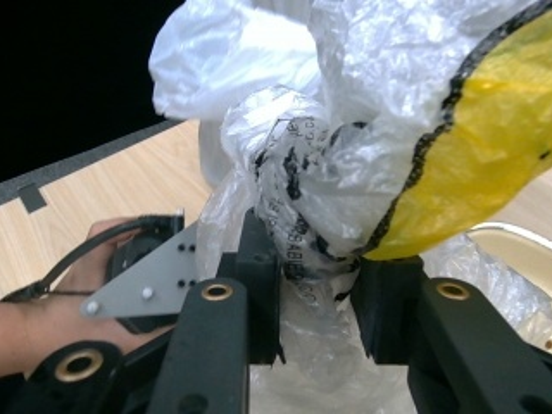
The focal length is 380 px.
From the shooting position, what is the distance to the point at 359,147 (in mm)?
64

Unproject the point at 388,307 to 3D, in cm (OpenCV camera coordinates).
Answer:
(2.3, 2.1, 7.6)

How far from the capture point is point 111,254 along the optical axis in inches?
10.01

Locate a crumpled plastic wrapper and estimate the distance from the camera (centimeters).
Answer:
(380, 147), 6.1 centimeters

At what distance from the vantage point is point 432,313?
6.5 cm

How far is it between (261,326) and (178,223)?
18.6 centimetres

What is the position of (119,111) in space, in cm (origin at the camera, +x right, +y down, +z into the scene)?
(-46.7, -28.7, 112.3)

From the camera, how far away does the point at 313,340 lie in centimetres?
9.4

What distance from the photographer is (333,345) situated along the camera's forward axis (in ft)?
0.309

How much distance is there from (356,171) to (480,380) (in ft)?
0.118

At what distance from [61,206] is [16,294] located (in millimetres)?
166

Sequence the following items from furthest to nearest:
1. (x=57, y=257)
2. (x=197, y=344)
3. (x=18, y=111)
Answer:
(x=18, y=111) → (x=57, y=257) → (x=197, y=344)

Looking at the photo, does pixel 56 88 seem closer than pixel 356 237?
No

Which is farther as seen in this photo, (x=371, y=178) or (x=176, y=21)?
(x=176, y=21)

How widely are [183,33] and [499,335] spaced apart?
208 mm

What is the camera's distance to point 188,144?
50.1 cm

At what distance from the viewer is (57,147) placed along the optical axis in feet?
3.499

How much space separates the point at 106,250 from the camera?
25.5 cm
